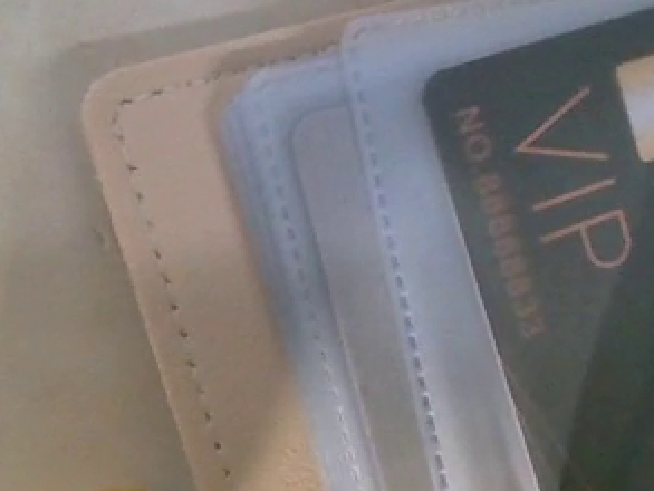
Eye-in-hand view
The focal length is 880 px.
Estimate depth: the spot at pixel (123, 282).
A) 1.8 centimeters
B) 3.2 centimeters
C) 9.7 centimeters
D) 5.6 centimeters
C) 9.7 centimeters
Depth reading at the spot at pixel (213, 79)?
A) 9.8 centimeters
B) 18.7 centimeters
A) 9.8 centimeters
How far into the scene is the spot at pixel (141, 373), counting from the camera?
A) 5.4 centimeters
B) 9.8 centimeters
C) 3.0 centimeters
D) 1.6 centimeters
B) 9.8 centimeters
Length of the straight line joining the spot at pixel (123, 282) and the spot at pixel (141, 373)?
1.0 centimeters
Checking: how far is the spot at pixel (552, 139) from the spot at pixel (34, 445)?
A) 10.8 centimeters
B) 6.5 centimeters
C) 4.0 centimeters
D) 17.8 centimeters
B) 6.5 centimeters
